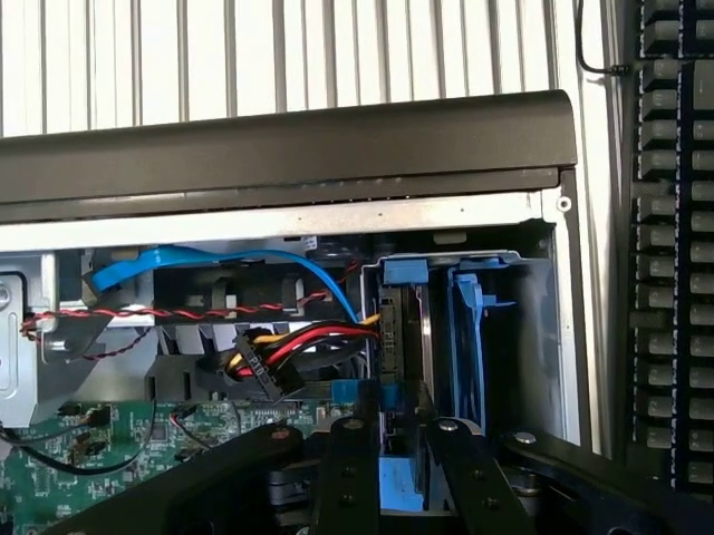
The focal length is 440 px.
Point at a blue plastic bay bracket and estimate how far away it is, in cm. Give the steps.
Pixel: (409, 270)
Endpoints: (384, 271), (427, 271)
Size in pixels = 427 - 384 = 43 px
Actual size ≈ 1.6 cm
Distance = focal length × actual size / size in pixels = 440 × 1.6 / 43 = 16.4 cm
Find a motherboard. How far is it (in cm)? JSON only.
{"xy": [38, 495], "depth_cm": 33.0}
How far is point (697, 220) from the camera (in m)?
0.27
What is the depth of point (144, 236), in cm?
16.4
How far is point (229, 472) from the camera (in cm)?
8.5
